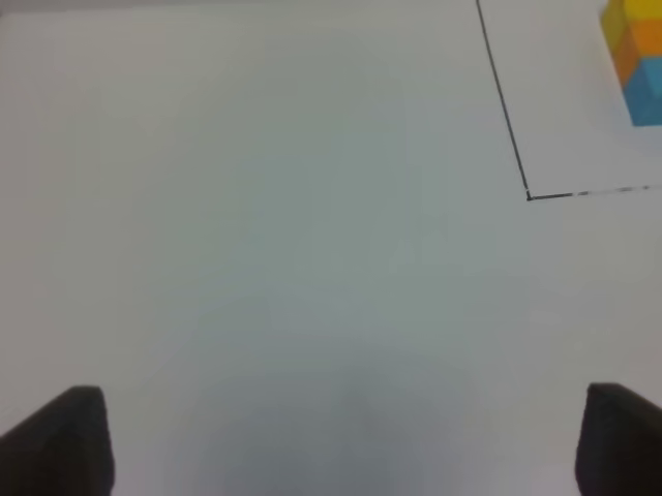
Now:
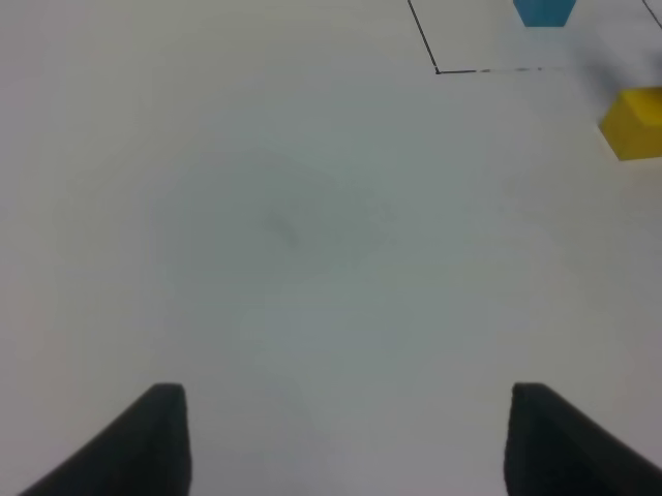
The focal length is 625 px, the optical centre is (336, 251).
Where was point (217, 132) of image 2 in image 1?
[298, 291]
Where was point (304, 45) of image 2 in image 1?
[385, 171]
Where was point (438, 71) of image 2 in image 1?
[529, 197]
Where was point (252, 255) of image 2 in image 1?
[333, 446]
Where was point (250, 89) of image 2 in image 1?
[330, 233]
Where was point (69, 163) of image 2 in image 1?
[160, 338]
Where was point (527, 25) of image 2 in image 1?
[633, 124]
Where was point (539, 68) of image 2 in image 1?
[644, 186]
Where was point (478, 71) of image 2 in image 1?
[575, 195]
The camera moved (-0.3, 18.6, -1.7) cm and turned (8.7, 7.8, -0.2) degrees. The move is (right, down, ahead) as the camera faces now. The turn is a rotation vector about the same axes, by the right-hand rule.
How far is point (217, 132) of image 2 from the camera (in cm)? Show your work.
Same point in image 1: (298, 291)
Lens distortion: small
With the camera's turn undone = (298, 291) rotated by (-8.7, -7.8, 0.2) degrees = (209, 389)
Parallax in y = 389 − 132 = 257 px
Pixels from centre = 389 − 251 = 138 px
Depth = (focal length × move down − pixels from centre × move ahead) ÷ parallax = (625 × 18.6 − 138 × (-1.7)) ÷ 257 = (11625 − (-234.6)) ÷ 257 = 11859.6 ÷ 257 = 46.1 cm
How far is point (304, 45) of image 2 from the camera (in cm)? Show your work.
Same point in image 1: (385, 171)
Lens distortion: small
With the camera's turn undone = (385, 171) rotated by (-8.7, -7.8, 0.2) degrees = (300, 267)
Parallax in y = 267 − 45 = 222 px
Pixels from centre = 267 − 251 = 16 px
Depth = (focal length × move down − pixels from centre × move ahead) ÷ parallax = (625 × 18.6 − 16 × (-1.7)) ÷ 222 = (11625 − (-27.2)) ÷ 222 = 11652.2 ÷ 222 = 52.5 cm
